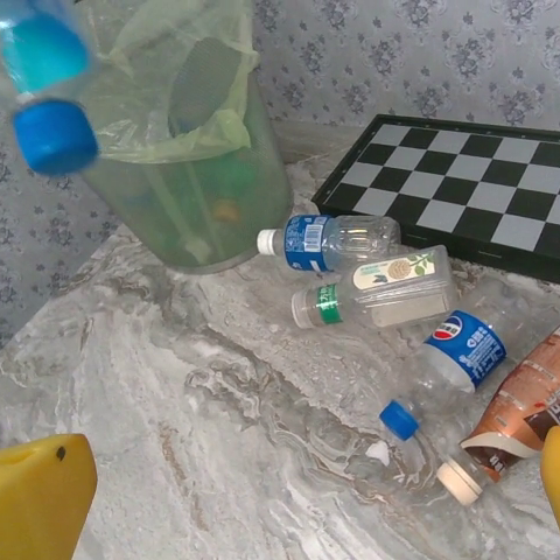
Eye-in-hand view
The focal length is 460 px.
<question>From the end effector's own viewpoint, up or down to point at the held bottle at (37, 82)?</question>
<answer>up</answer>
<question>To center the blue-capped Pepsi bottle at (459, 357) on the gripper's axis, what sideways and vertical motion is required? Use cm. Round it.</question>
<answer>right by 12, down by 14</answer>
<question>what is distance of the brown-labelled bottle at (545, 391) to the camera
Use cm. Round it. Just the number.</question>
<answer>33</answer>
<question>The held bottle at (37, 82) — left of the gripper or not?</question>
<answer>Yep.</answer>
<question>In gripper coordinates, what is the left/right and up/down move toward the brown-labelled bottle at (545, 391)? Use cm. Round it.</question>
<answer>right by 17, down by 14</answer>
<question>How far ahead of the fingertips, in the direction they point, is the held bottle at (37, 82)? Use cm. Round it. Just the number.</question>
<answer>14</answer>
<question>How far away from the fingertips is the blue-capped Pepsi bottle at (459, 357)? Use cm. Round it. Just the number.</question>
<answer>30</answer>
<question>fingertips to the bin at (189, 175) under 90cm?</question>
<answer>Yep.</answer>
